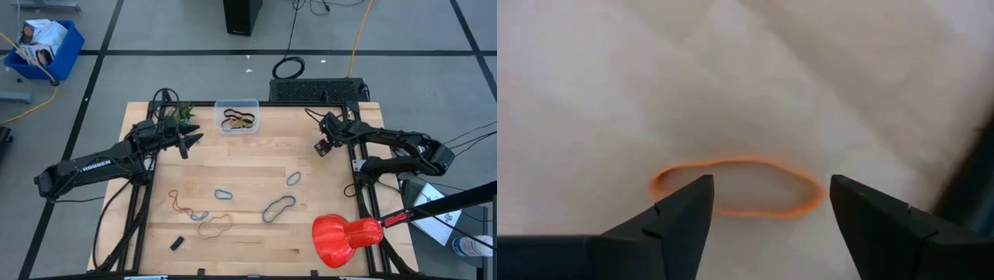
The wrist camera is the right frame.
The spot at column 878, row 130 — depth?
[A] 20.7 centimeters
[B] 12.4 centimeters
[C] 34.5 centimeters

[B] 12.4 centimeters

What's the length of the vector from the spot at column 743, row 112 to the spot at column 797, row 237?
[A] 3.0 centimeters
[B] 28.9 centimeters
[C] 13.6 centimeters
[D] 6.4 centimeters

[D] 6.4 centimeters

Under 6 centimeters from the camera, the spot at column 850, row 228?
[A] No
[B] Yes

[A] No

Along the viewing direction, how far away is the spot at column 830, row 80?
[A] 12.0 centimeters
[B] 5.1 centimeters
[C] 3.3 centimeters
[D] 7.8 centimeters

[A] 12.0 centimeters

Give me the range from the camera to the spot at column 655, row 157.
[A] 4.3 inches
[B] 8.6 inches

[A] 4.3 inches

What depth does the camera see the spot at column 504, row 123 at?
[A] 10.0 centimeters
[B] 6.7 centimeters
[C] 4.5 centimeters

[A] 10.0 centimeters

